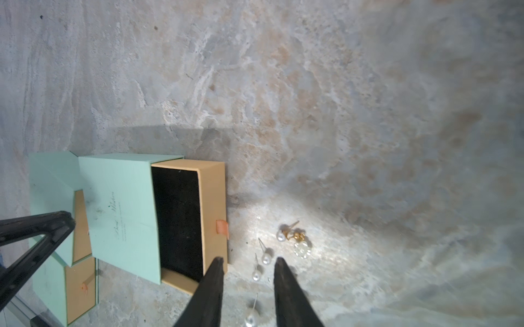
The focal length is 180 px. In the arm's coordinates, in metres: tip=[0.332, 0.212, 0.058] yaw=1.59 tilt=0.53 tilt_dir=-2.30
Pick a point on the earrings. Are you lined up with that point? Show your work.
Earrings: at (266, 259)
Going straight down, the gripper lands at: (276, 229)
Gap right in the image ≈ -0.006 m
Gap up in the image ≈ -0.021 m
Image right, in the arm's axes = (cos(yaw), sin(yaw)) = (cos(1.59), sin(1.59)) = (-0.019, 1.000)
Image up, in the arm's axes = (-sin(yaw), cos(yaw)) = (-1.000, -0.019)
Move = gap right × image right + gap up × image up = -0.006 × (-0.019, 1.000) + (-0.021) × (-1.000, -0.019) = (0.021, -0.006) m
New position = tip + move = (0.332, 0.212) + (0.021, -0.006) = (0.353, 0.206) m
Length of the move = √(0.021² + (-0.006)²) = 0.022 m
Lined up (within 0.02 m)? 0.022 ≥ 0.02, so no
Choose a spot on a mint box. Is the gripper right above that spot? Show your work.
Mint box: at (122, 214)
Going straight down, the gripper lands at: (276, 229)
Gap right in the image ≈ -0.119 m
Gap up in the image ≈ 0.004 m
Image right, in the arm's axes = (cos(yaw), sin(yaw)) = (cos(1.59), sin(1.59)) = (-0.019, 1.000)
Image up, in the arm's axes = (-sin(yaw), cos(yaw)) = (-1.000, -0.019)
Move = gap right × image right + gap up × image up = -0.119 × (-0.019, 1.000) + 0.004 × (-1.000, -0.019) = (-0.002, -0.119) m
New position = tip + move = (0.332, 0.212) + (-0.002, -0.119) = (0.330, 0.093) m
Length of the move = √((-0.002)² + (-0.119)²) = 0.119 m
Lined up (within 0.02 m)? 0.119 ≥ 0.02, so no
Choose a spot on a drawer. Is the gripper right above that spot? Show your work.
Drawer: at (211, 198)
Going straight down, the gripper lands at: (276, 229)
Gap right in the image ≈ -0.041 m
Gap up in the image ≈ 0.024 m
Image right, in the arm's axes = (cos(yaw), sin(yaw)) = (cos(1.59), sin(1.59)) = (-0.019, 1.000)
Image up, in the arm's axes = (-sin(yaw), cos(yaw)) = (-1.000, -0.019)
Move = gap right × image right + gap up × image up = -0.041 × (-0.019, 1.000) + 0.024 × (-1.000, -0.019) = (-0.023, -0.041) m
New position = tip + move = (0.332, 0.212) + (-0.023, -0.041) = (0.309, 0.171) m
Length of the move = √((-0.023)² + (-0.041)²) = 0.047 m
Lined up (within 0.02 m)? 0.047 ≥ 0.02, so no
